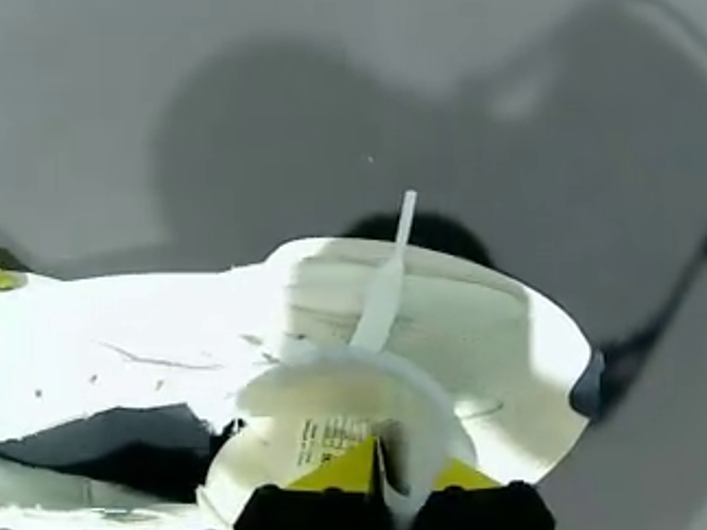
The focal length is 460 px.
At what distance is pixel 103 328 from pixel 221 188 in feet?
0.249

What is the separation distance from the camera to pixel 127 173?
0.607 ft

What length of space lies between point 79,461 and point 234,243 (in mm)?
134

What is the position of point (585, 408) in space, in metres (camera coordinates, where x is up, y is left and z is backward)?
(-0.063, -0.101, -0.177)

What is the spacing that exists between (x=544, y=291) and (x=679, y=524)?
6.44 inches

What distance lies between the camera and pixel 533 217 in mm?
176

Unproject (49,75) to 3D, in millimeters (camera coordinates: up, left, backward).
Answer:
(98, 159, -186)

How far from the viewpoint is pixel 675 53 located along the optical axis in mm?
168

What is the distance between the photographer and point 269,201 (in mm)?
182

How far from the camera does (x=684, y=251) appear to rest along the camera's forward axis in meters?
0.172

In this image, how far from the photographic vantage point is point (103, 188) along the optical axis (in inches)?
7.32

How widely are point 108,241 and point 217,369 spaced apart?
0.078 m

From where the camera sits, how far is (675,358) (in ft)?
0.570

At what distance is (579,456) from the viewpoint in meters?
0.178

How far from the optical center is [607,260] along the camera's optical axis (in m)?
0.175

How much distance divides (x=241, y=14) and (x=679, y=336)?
0.813 feet

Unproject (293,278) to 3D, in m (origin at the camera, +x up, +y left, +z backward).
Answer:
(-0.005, 0.021, -0.162)

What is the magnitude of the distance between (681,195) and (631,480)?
0.139m
